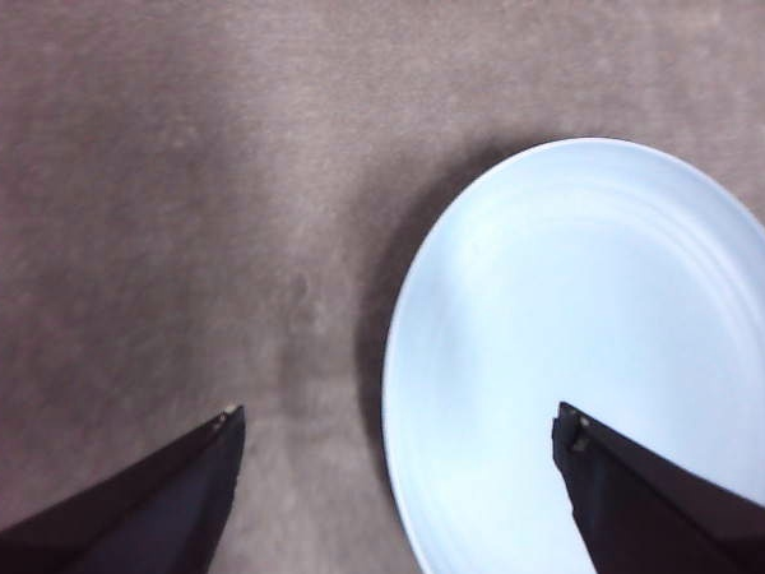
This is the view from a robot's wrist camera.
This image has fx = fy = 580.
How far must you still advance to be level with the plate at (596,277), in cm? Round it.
12 cm

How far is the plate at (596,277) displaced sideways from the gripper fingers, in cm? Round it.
Right 8 cm

